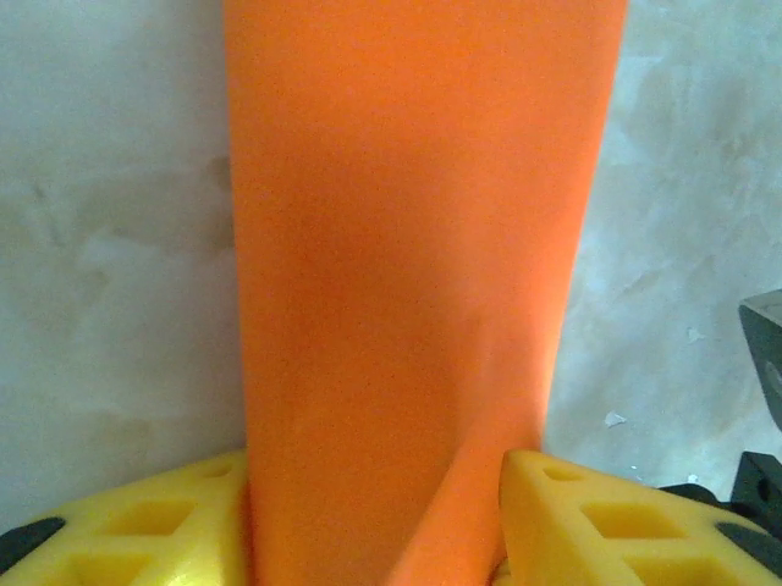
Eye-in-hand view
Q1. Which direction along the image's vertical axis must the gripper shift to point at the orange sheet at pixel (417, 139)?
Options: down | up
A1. up

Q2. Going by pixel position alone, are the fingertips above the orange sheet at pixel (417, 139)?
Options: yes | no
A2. no

